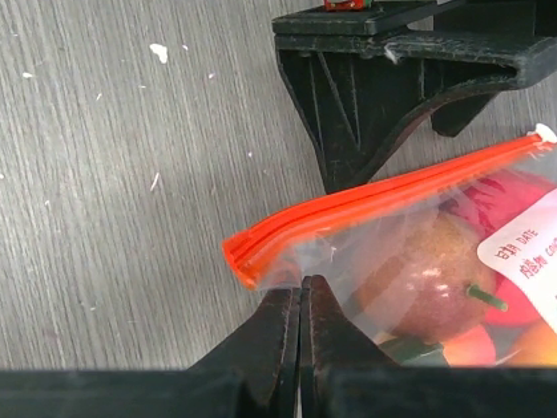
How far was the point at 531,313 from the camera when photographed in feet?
0.594

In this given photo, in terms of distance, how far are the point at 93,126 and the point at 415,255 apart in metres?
0.167

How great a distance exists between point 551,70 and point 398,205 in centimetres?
6.9

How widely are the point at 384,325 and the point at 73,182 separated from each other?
0.549 feet

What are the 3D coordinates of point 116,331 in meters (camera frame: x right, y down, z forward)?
(-0.082, 0.062, 0.266)

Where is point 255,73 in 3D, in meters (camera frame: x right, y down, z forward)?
(-0.012, -0.071, 0.277)

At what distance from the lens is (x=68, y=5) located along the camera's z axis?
0.258 m

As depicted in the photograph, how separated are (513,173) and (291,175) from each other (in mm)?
114

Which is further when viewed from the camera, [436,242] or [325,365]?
[436,242]

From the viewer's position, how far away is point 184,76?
270 mm

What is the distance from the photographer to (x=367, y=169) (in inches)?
8.46

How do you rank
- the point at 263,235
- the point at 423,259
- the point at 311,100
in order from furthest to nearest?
the point at 311,100, the point at 423,259, the point at 263,235

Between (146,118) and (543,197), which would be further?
(146,118)

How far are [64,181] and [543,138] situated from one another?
0.875 ft

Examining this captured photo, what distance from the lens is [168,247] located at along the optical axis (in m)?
0.271

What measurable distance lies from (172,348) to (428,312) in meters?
0.145

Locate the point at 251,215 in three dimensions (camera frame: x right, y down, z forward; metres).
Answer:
(-0.014, 0.004, 0.279)

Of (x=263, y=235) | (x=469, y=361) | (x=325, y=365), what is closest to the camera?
(x=325, y=365)

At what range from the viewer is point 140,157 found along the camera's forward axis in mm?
267

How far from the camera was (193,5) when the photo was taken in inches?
10.62

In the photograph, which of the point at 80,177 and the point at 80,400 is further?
the point at 80,177

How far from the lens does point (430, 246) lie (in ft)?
0.652

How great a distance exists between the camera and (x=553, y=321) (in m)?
0.183
